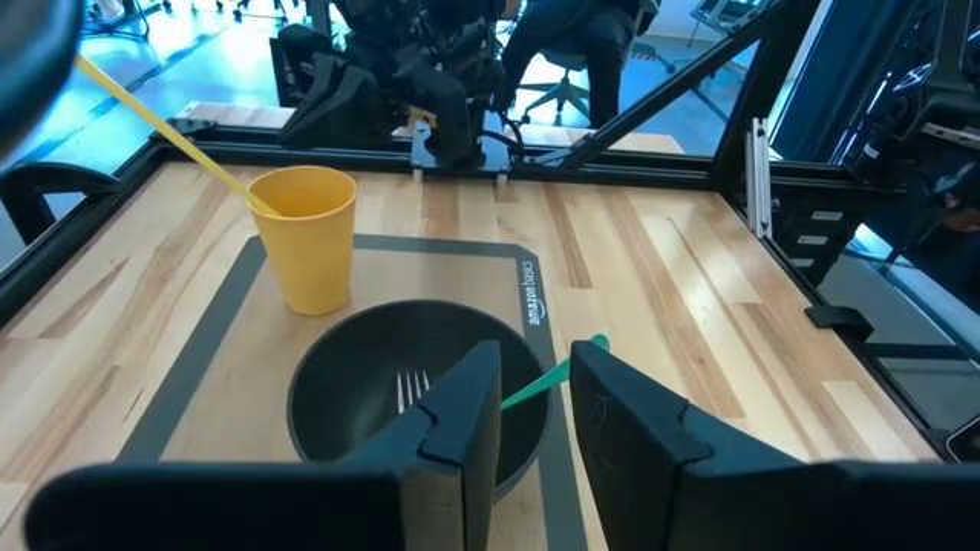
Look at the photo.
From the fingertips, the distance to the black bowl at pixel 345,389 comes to 25.3 cm.
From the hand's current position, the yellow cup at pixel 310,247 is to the left.
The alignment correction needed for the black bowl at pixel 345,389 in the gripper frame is 11.0 cm left and 12.6 cm down.
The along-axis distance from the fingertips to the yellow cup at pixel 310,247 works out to 26.2 cm.
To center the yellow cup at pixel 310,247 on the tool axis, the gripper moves 15.0 cm left and 4.9 cm down.
